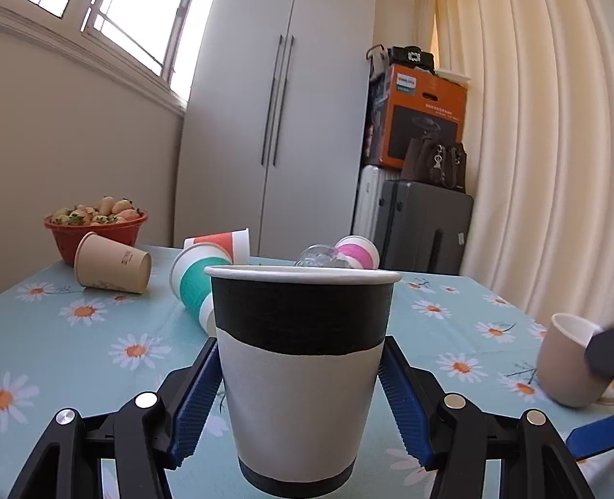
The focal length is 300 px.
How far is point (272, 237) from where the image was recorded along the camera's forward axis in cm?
166.7

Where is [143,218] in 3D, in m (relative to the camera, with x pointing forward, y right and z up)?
(0.421, -0.258, 0.053)

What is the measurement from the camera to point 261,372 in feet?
0.279

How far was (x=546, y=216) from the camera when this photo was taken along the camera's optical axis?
793 millimetres

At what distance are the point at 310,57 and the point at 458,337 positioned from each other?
1.647m

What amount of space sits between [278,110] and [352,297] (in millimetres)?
1625

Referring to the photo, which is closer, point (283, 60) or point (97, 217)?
point (97, 217)

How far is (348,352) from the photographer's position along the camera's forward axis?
8.6cm

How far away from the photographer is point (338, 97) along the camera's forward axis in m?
1.511

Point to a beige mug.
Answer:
[576,365]

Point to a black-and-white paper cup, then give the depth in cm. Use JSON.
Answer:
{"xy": [301, 370], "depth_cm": 8.3}

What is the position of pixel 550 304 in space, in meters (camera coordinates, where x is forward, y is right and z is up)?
(0.740, 0.817, -0.168)

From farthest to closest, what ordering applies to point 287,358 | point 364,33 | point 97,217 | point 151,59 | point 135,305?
point 364,33 → point 151,59 → point 97,217 → point 135,305 → point 287,358

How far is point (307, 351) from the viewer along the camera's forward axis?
0.082m

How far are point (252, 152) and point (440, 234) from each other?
104.4cm

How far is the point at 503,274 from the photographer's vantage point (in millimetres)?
984

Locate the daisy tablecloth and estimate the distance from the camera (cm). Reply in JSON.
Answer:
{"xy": [60, 356], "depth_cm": 17.5}

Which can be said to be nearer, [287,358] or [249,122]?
[287,358]

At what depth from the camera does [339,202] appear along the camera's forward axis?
165.6 centimetres

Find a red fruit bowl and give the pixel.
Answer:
(97, 230)

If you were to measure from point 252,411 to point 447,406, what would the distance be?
0.062 metres
